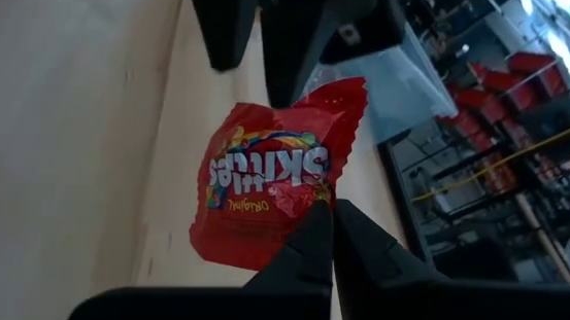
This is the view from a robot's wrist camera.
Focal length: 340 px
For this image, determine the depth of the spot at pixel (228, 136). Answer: About 0.118 m from the camera.
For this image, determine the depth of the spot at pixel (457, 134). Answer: About 4.065 m from the camera.
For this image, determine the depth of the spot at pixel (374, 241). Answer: About 0.074 m from the camera.
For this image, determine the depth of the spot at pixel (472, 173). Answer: About 3.323 m from the camera.
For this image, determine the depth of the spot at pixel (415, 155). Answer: About 3.851 m from the camera.
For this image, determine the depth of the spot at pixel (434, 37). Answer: About 4.660 m from the camera.
